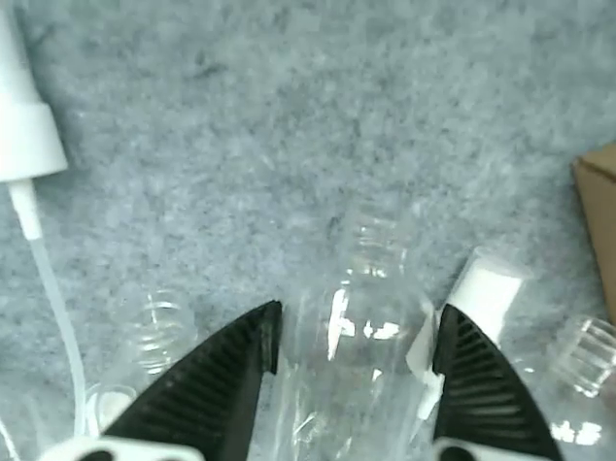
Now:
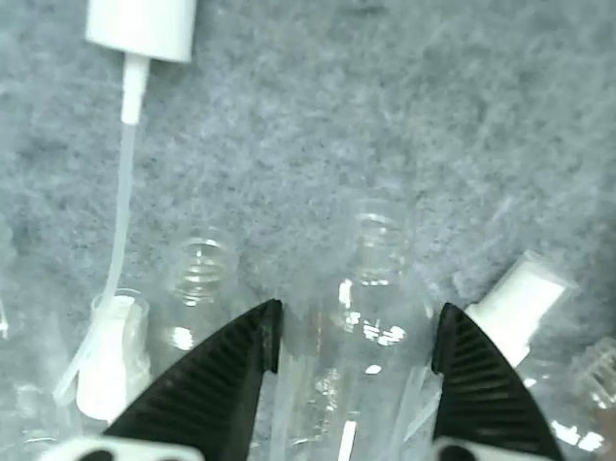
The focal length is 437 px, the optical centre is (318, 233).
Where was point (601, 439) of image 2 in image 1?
[599, 428]
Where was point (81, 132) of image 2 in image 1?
[9, 254]
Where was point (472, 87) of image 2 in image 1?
[336, 108]
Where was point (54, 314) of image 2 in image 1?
[50, 418]
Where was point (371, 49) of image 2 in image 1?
[227, 104]
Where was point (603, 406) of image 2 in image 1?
[590, 394]
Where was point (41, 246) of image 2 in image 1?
[14, 361]
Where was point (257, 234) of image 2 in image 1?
[196, 301]
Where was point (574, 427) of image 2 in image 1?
[563, 423]
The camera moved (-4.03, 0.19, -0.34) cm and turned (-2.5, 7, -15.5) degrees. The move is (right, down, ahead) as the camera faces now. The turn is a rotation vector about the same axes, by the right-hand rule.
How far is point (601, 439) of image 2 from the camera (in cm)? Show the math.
Same point in image 1: (599, 428)
Lens distortion: small
With the camera's turn undone = (599, 428) rotated by (2.5, -7, 15.5) degrees = (471, 451)
Parallax in x = 471 - 601 = -130 px
Pixels from centre = 471 - 318 = 153 px
Depth = (focal length * move right - pixels from centre * move ahead) / parallax = (437 * (-4.03) - 153 * (-0.34)) / (-130) = (-1761.11 - (-52.02)) / (-130) = -1709.09 / (-130) = 13.1 cm
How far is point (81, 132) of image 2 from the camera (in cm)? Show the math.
Same point in image 1: (9, 254)
Lens distortion: small
With the camera's turn undone = (9, 254) rotated by (2.5, -7, 15.5) degrees = (-71, 136)
Parallax in x = -71 - 81 = -152 px
Pixels from centre = -71 - 318 = -389 px
Depth = (focal length * move right - pixels from centre * move ahead) / parallax = (437 * (-4.03) - (-389) * (-0.34)) / (-152) = (-1761.11 - 132.26) / (-152) = -1893.37 / (-152) = 12.5 cm
